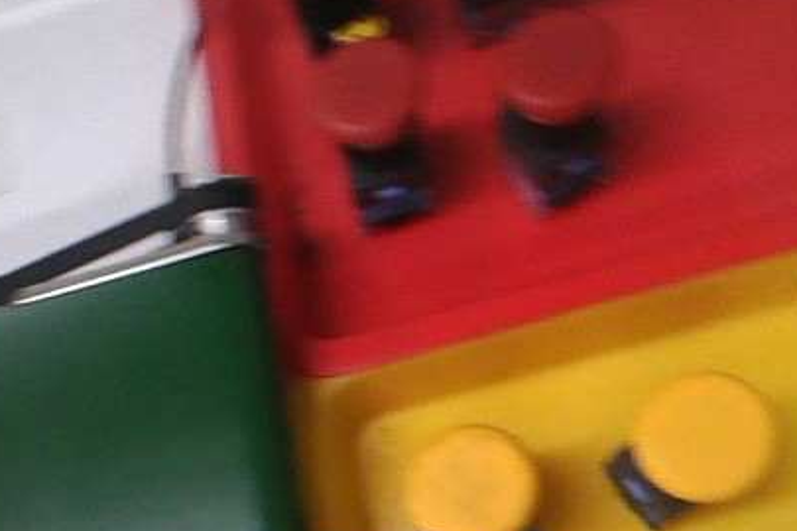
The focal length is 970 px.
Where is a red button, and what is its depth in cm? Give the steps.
Position in the image: (559, 52)
Endpoints: (551, 124), (558, 13)
Apparent size = sqrt((558 - 551)^2 + (124 - 13)^2) = 111 px
Actual size: about 3.7 cm
Depth = focal length * actual size / apparent size = 970 * 3.7 / 111 = 32.3 cm
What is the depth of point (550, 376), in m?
0.359
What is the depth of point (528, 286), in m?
0.369
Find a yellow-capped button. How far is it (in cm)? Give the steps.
Position in the image: (471, 486)
Endpoints: (413, 461), (536, 510)
Apparent size = sqrt((536 - 413)^2 + (510 - 461)^2) = 132 px
Actual size: about 3.8 cm
Depth = focal length * actual size / apparent size = 970 * 3.8 / 132 = 27.9 cm
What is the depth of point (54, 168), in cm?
41.5
